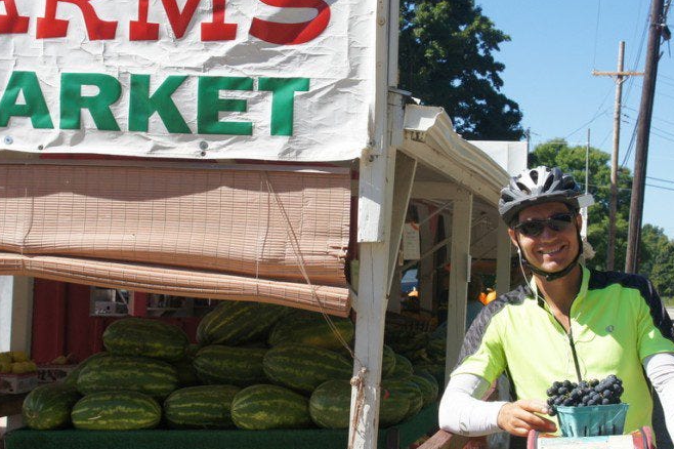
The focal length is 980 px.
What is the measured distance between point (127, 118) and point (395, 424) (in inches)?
97.3

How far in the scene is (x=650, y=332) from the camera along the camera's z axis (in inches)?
111

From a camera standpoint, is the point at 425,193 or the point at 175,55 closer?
the point at 175,55

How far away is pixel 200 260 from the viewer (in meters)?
4.92

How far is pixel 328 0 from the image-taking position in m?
5.03

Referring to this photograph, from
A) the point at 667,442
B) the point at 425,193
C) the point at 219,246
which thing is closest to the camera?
the point at 219,246

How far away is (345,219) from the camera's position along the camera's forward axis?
4.94 metres

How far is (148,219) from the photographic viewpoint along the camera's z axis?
16.4 feet

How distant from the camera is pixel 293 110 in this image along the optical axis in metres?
4.99

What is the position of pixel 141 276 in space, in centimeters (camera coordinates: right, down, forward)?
(-98, 26, 490)

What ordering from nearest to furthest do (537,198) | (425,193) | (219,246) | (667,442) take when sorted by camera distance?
(537,198) < (219,246) < (425,193) < (667,442)

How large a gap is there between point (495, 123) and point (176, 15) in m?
31.5

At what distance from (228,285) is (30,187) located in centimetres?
118

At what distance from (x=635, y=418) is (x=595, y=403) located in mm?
447

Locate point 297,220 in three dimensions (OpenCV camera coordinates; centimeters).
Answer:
(-20, -2, 495)

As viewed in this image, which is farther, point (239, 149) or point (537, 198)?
point (239, 149)

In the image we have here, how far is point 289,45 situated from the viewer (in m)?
5.02

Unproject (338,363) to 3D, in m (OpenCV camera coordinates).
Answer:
(0.01, 0.87, 6.10)

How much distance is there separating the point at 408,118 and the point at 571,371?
2465 millimetres

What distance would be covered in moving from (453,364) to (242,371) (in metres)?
2.10

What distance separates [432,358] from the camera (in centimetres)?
902

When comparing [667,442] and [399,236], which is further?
[667,442]

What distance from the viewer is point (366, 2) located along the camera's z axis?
5006 millimetres
